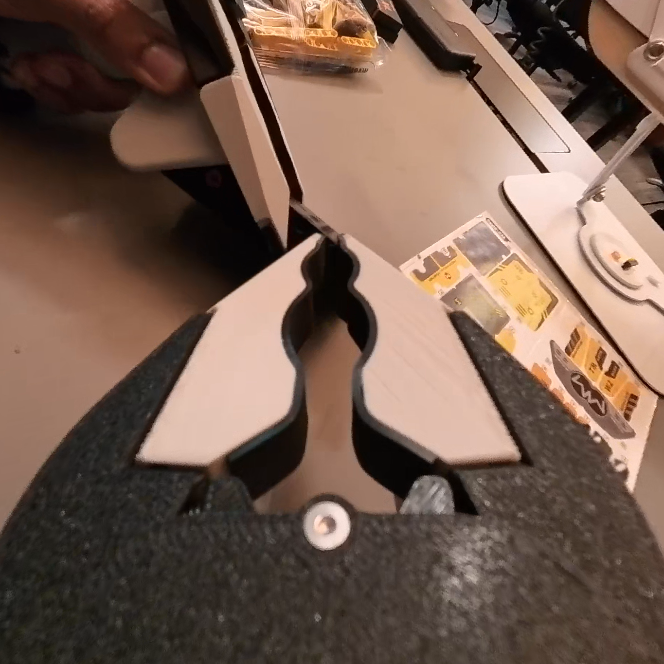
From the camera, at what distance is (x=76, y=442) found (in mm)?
71

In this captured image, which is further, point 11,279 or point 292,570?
point 11,279

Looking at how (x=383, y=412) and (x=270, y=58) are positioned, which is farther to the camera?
(x=270, y=58)

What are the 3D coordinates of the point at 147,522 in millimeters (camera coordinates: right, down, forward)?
(-26, 26, 61)

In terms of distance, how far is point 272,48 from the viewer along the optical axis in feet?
0.911

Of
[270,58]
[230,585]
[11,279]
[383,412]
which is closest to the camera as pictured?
[230,585]

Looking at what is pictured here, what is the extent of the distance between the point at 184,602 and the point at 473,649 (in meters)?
0.032

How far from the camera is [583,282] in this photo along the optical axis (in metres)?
0.328

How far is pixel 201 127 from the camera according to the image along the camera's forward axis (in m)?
0.140

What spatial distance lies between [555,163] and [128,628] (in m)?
0.524

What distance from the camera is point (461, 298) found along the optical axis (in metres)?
0.262

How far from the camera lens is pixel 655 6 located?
0.732ft

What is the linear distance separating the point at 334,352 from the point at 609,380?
22.0 cm

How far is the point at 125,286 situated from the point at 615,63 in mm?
340

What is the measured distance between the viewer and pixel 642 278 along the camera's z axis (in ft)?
1.176

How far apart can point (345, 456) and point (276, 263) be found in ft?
0.347

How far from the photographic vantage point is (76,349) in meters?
0.157

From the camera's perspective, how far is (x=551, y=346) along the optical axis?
0.280 m

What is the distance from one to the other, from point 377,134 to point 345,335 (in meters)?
0.194

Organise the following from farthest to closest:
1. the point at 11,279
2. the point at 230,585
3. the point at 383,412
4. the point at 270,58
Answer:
the point at 270,58
the point at 11,279
the point at 383,412
the point at 230,585

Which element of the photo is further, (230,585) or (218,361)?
(218,361)

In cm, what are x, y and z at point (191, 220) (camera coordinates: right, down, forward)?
(-7.4, -6.0, 20.0)

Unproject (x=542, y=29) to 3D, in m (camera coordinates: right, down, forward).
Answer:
(0.838, -1.205, 1.386)
